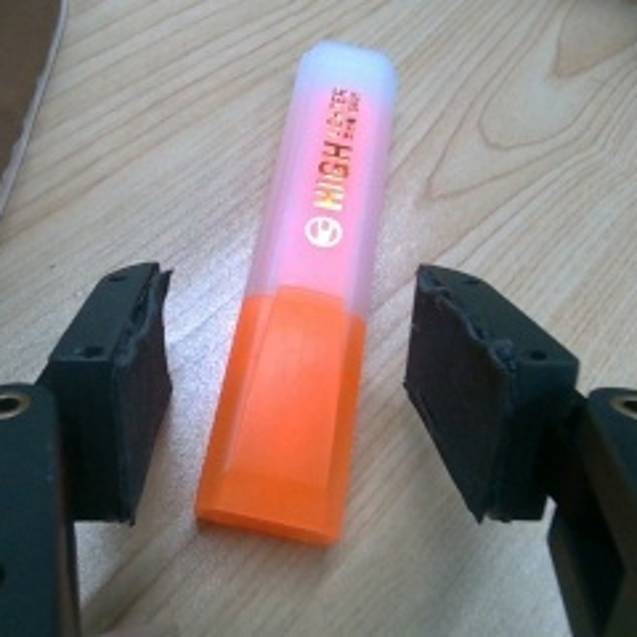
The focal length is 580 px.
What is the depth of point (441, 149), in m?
0.15
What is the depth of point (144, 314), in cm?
8.9
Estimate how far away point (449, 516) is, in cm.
10.4
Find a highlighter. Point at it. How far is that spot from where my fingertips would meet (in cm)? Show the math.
Where the fingertips would meet: at (303, 329), depth ≈ 11.2 cm
Highlighter: at (274, 487), depth ≈ 9.1 cm
Ahead = object depth − fingertip depth = 9.1 − 11.2 = -2.1 cm
Right of the fingertips ≈ -0.6 cm
Down from the fingertips ≈ 2.4 cm
Straight-line distance = √(ahead² + right² + down²) = √((-2.1)² + (-0.6)² + 2.4²) = 3.2 cm
